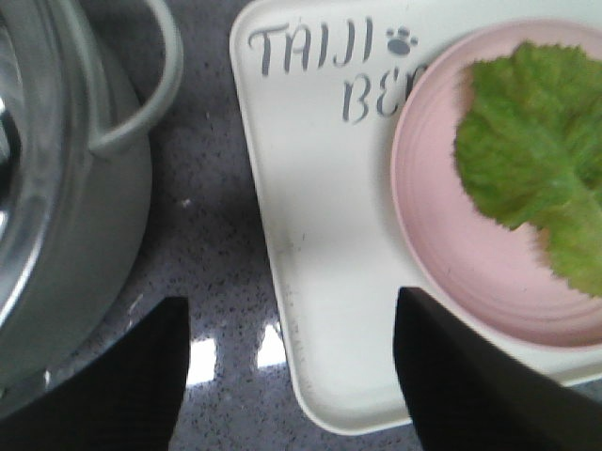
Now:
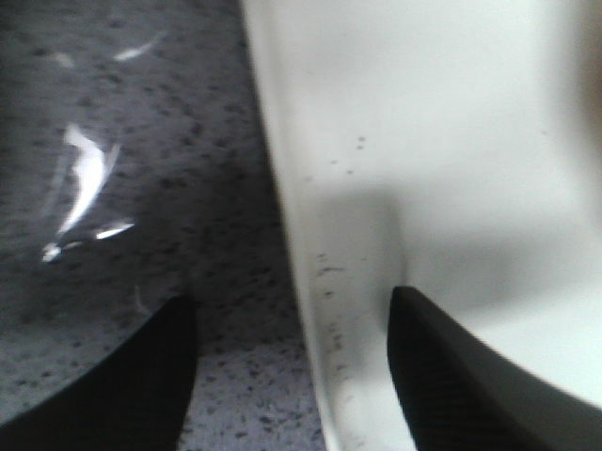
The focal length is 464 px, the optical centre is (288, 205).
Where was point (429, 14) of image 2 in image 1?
[330, 188]
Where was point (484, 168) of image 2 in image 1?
[357, 249]
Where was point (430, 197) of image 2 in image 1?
[335, 261]
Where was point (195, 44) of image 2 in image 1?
[238, 197]
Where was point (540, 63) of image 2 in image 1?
[376, 207]
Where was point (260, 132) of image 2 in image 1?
[262, 232]
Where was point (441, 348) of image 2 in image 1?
on the gripper
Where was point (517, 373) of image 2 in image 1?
on the gripper
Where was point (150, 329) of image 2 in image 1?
on the gripper
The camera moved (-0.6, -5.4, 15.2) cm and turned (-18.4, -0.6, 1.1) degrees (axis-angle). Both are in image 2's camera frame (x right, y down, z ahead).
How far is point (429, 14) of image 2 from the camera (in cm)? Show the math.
In image 1: (330, 188)
Lens distortion: small
Corrected for the turn = (330, 188) rotated by (18.4, 0.6, -1.1) degrees = (336, 30)
Disparity in x = 336 − 429 = -93 px
Pixels from centre = 336 − 288 = 48 px
Depth = (focal length × move right − pixels from centre × move ahead) ÷ disparity = (464 × (-0.6) − 48 × 15.2) ÷ (-93) = (-278.4 − 729.6) ÷ (-93) = -1008 ÷ (-93) = 10.8 cm
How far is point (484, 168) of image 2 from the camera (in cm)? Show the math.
In image 1: (357, 249)
Lens distortion: small
Corrected for the turn = (357, 249) rotated by (18.4, 0.6, -1.1) degrees = (363, 97)
Disparity in x = 363 − 484 = -121 px
Pixels from centre = 363 − 288 = 75 px
Depth = (focal length × move right − pixels from centre × move ahead) ÷ disparity = (464 × (-0.6) − 75 × 15.2) ÷ (-121) = (-278.4 − 1140) ÷ (-121) = -1418.4 ÷ (-121) = 11.7 cm
